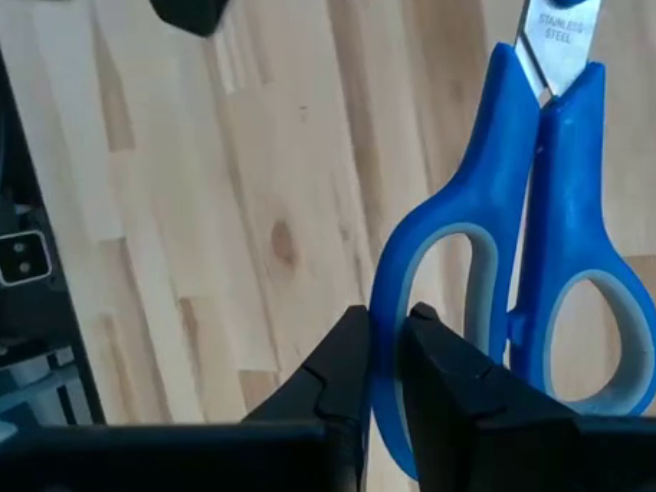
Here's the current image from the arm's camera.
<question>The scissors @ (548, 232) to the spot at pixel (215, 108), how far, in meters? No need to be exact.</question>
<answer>0.27 m</answer>
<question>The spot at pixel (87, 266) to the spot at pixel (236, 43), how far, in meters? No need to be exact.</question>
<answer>0.25 m</answer>
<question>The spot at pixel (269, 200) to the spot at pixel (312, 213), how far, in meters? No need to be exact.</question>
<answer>0.03 m</answer>
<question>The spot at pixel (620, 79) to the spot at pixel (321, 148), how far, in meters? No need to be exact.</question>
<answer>0.17 m</answer>
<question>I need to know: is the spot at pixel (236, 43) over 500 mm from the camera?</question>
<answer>Nope</answer>
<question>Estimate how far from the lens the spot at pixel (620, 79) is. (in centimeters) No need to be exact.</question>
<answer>22 cm</answer>
